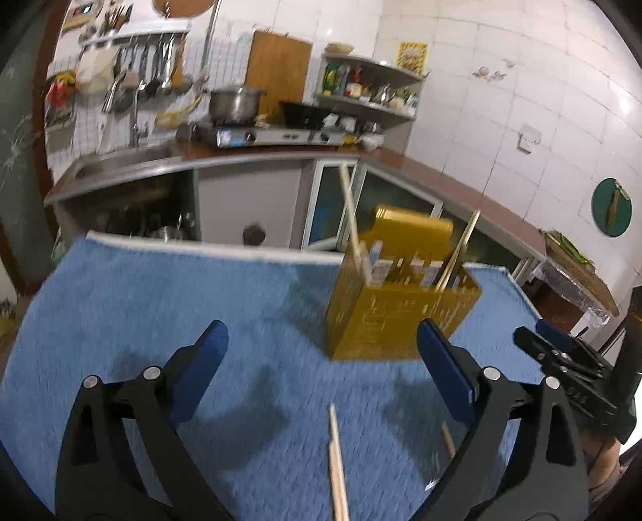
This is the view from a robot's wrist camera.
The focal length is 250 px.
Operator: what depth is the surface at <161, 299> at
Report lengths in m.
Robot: 0.292 metres.
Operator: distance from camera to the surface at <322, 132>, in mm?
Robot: 1177 millimetres.
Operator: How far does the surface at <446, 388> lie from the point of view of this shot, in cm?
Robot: 7.5 centimetres.
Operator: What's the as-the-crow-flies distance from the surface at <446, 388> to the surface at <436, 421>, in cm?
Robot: 23.1 centimetres.
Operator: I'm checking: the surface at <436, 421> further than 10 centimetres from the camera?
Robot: Yep.
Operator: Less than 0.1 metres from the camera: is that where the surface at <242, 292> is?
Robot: Nope.
